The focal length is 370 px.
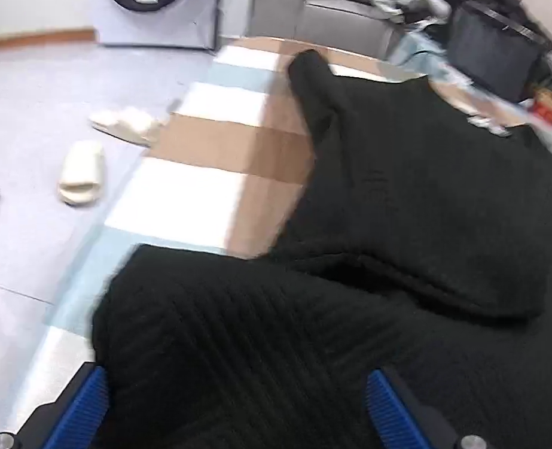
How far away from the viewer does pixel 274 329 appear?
0.436 feet

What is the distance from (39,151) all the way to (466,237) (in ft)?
4.228

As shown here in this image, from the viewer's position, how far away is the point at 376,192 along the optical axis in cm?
23.2

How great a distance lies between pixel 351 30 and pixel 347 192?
4.873ft

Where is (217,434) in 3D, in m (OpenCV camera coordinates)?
(-0.019, 0.072, 0.113)

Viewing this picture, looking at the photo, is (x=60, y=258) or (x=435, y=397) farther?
(x=60, y=258)

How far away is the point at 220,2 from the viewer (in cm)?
165.9

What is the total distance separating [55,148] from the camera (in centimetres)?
110.1

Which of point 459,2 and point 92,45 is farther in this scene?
point 92,45

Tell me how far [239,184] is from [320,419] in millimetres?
167

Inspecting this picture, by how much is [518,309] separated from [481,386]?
7.8 centimetres

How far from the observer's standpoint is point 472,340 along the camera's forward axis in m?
0.169

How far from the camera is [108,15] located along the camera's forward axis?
5.543 ft

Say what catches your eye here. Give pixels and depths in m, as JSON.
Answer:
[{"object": "black knit sweater", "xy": [414, 227], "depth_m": 0.219}, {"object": "checked cloth", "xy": [211, 173], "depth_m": 0.253}]

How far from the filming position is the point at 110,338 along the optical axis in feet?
0.374

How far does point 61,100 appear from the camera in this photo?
1352 mm

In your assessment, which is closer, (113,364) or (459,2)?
(113,364)

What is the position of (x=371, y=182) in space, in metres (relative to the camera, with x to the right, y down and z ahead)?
(0.062, -0.028, 0.238)
